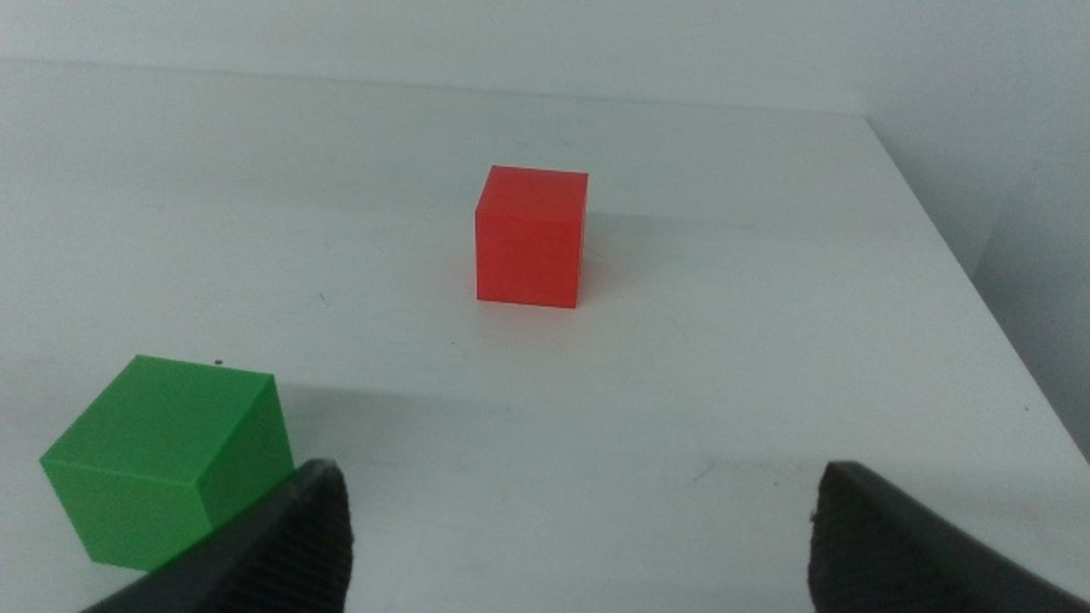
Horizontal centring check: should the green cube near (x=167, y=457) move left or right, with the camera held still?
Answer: right
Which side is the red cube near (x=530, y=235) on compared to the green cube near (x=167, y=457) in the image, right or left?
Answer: right
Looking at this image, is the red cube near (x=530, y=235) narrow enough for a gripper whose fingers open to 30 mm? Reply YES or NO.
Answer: NO
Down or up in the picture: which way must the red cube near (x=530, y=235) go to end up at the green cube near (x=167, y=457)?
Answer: down
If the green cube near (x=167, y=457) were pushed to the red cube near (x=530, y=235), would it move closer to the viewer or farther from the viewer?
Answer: farther
